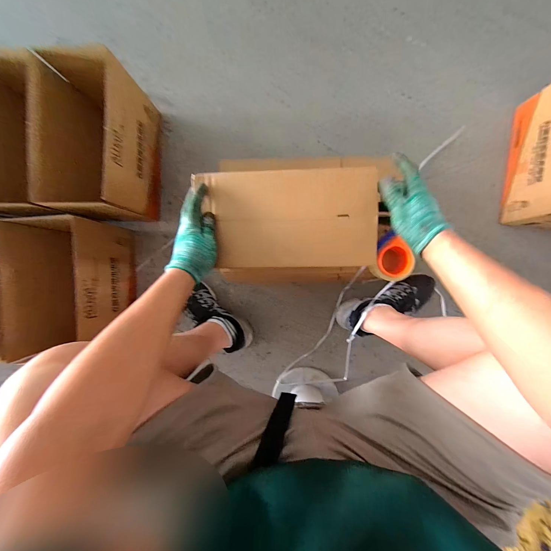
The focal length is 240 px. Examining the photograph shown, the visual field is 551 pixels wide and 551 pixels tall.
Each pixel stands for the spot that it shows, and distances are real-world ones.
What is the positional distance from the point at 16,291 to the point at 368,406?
816mm

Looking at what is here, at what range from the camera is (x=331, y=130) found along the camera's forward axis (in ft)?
2.319

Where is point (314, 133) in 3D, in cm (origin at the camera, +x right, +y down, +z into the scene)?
(11.7, -42.2, 71.7)

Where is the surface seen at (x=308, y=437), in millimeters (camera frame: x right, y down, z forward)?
(49, 240, 354)

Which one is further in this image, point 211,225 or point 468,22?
point 468,22

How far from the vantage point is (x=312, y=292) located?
29.50 inches

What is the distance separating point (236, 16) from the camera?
760mm

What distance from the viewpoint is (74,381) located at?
23.1cm

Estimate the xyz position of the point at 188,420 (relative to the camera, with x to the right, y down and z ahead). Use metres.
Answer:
(-0.125, 0.211, 0.350)

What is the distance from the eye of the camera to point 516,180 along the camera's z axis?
64.5 cm

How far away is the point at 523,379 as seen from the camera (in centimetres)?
25.6

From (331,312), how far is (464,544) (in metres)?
0.545

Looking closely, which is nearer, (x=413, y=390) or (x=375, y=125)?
(x=413, y=390)

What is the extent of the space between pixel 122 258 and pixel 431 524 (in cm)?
81.0

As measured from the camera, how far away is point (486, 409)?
315mm

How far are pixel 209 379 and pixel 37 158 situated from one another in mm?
634

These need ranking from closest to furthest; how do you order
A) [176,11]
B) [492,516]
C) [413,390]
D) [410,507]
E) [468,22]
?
[410,507] → [492,516] → [413,390] → [468,22] → [176,11]

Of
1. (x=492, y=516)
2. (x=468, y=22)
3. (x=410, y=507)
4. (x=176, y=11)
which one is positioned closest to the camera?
(x=410, y=507)

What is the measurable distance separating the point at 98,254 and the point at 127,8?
2.666ft

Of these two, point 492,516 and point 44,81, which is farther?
point 44,81

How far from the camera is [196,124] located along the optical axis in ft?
2.448

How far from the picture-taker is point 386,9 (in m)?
0.701

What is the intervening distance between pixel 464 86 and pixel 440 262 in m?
0.669
